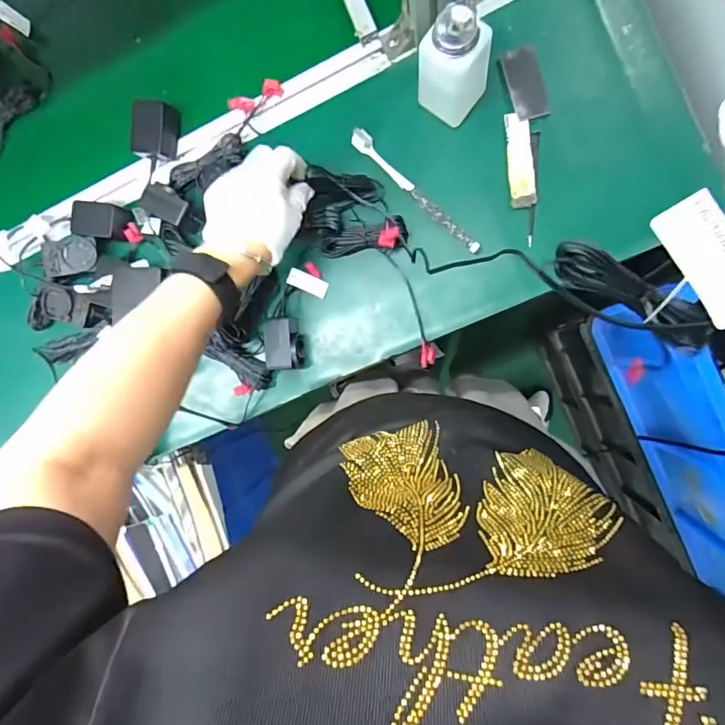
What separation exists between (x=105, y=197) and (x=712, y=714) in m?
0.678

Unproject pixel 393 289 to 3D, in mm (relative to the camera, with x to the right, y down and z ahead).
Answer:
(34, -80, 533)

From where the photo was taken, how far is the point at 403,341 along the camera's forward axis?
536 millimetres

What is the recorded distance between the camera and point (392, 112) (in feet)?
1.726

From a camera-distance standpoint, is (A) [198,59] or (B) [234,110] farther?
(A) [198,59]

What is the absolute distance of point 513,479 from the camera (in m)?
0.271

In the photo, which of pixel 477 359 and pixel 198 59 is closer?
pixel 198 59

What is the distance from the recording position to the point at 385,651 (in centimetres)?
16.9

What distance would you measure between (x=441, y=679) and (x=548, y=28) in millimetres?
586

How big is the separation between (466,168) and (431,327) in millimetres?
172

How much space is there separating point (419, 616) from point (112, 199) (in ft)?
1.959

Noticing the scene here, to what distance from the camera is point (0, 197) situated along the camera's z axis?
2.020 feet

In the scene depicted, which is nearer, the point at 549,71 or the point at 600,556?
the point at 600,556

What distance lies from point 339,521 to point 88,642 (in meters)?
0.111

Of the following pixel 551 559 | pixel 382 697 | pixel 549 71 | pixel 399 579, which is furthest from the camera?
pixel 549 71

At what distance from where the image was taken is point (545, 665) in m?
0.169

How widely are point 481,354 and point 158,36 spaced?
97.1 cm

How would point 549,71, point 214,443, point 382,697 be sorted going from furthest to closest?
point 214,443 > point 549,71 > point 382,697

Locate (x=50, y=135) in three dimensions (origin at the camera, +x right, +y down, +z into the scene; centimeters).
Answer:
(-39.5, -28.7, 61.4)

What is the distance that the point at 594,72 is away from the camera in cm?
49.2

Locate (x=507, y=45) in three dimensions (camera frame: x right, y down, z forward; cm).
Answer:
(15.1, -33.0, 50.7)

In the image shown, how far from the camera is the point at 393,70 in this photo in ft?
1.727

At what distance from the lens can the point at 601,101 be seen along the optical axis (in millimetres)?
493
